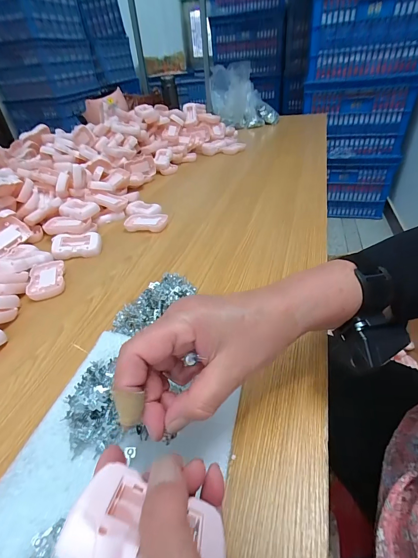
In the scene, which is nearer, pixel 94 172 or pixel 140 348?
pixel 140 348

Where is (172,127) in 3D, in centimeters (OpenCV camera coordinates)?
(-12.9, -53.2, 102.7)

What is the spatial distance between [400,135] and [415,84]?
25.1cm

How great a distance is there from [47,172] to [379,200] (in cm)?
213.0

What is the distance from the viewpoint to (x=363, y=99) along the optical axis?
1627 mm

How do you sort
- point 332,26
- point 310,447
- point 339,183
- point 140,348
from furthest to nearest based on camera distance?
point 339,183
point 332,26
point 310,447
point 140,348

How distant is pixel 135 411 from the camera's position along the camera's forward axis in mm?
172

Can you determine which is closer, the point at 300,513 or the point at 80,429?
the point at 300,513

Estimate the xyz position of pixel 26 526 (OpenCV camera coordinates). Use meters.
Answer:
(-0.140, 0.189, 0.222)

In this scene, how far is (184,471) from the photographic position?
0.187 meters

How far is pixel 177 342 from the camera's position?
18.4 centimetres

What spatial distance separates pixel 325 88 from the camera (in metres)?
1.551

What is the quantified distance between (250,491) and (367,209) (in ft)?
7.522

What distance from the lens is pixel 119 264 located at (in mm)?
527

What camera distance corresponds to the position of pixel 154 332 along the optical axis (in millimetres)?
182

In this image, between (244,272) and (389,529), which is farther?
(244,272)

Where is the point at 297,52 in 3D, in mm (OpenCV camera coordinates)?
(540, -1384, 1781)

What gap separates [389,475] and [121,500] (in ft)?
0.958

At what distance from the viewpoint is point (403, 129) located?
5.902 ft

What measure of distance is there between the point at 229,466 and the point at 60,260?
0.445 metres

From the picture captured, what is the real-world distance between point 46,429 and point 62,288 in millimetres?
245

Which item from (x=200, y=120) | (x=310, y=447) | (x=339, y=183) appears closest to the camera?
(x=310, y=447)

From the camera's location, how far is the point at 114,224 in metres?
0.669
